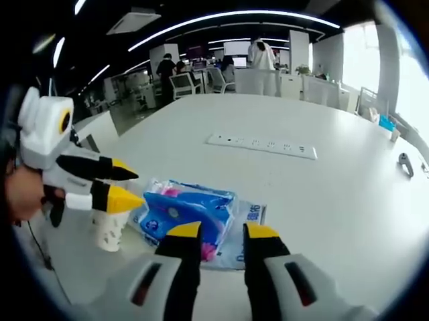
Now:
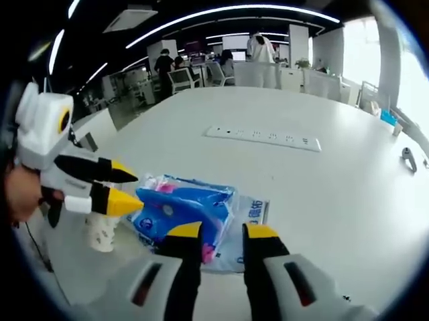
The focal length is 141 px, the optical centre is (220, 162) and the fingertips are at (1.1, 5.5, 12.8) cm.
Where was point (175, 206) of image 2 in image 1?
[180, 209]
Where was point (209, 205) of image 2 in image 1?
[212, 208]
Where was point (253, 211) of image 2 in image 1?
[252, 214]
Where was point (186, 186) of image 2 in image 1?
[190, 191]
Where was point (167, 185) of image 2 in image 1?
[172, 189]
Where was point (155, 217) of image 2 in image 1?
[161, 219]
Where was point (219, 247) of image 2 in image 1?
[221, 246]
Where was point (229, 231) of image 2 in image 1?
[230, 231]
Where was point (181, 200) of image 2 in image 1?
[186, 204]
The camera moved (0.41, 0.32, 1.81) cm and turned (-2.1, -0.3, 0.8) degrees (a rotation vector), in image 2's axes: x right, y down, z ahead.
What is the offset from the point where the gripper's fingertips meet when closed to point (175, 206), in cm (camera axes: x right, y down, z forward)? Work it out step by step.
Same point in image 1: (180, 209)
Lens distortion: small
Without the rotation = (180, 209) rotated by (2.1, 0.3, -0.8) degrees = (182, 204)
Parallax in x = 182 - 175 = 7 px, too small to triangulate
Estimated depth: about 16.7 cm
Right of the camera: about -5.8 cm
Down from the camera: about 5.6 cm
From the fingertips = (right, down, depth) - fingertips = (-5.8, 5.6, 16.7) - (1.1, 5.5, 12.8) = (-6.9, 0.1, 3.9) cm
Would the fingertips close on that exact spot? no
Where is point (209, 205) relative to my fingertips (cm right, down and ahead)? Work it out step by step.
Same point in image 1: (212, 208)
Lens distortion: small
Without the rotation = (212, 208) rotated by (2.1, 0.3, -0.8) degrees = (213, 202)
Parallax in x = 213 - 209 = 4 px, too small to triangulate
Estimated depth: about 15.8 cm
Right of the camera: about -1.3 cm
Down from the camera: about 5.1 cm
From the fingertips = (right, down, depth) - fingertips = (-1.3, 5.1, 15.8) - (1.1, 5.5, 12.8) = (-2.4, -0.4, 3.0) cm
Would the fingertips close on that exact spot? no
